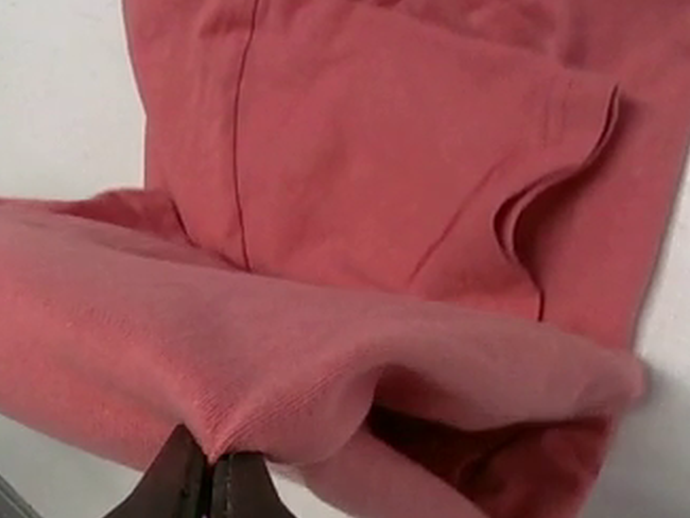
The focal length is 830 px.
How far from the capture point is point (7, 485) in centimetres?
52.6

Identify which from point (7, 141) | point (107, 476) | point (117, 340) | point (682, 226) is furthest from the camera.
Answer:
point (7, 141)

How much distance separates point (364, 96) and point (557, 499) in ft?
0.56

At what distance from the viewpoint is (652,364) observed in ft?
0.93

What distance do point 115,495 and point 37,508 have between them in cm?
8.6

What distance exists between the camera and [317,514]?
365 millimetres

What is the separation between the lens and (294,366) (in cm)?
14.4

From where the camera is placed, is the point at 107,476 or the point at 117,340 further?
the point at 107,476

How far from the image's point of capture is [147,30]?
1.358 feet

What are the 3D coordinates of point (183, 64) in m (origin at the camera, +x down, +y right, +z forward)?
(-0.092, -0.077, 0.400)

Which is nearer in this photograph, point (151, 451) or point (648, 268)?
point (151, 451)

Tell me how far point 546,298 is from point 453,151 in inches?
2.53

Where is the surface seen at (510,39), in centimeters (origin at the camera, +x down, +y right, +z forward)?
(-7.6, 5.7, 31.0)

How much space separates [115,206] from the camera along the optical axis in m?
0.41

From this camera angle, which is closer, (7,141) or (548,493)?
(548,493)

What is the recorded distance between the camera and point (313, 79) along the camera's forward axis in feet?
1.18

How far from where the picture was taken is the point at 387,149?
33.6 centimetres

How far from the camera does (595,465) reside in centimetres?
28.2

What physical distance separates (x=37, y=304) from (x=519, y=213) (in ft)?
0.61

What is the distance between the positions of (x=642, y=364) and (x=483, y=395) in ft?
0.29

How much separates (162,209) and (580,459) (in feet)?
0.75

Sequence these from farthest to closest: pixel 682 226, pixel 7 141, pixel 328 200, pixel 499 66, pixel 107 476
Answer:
pixel 7 141 → pixel 107 476 → pixel 328 200 → pixel 499 66 → pixel 682 226

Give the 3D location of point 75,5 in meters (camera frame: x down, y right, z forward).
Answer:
(-0.144, -0.154, 0.475)
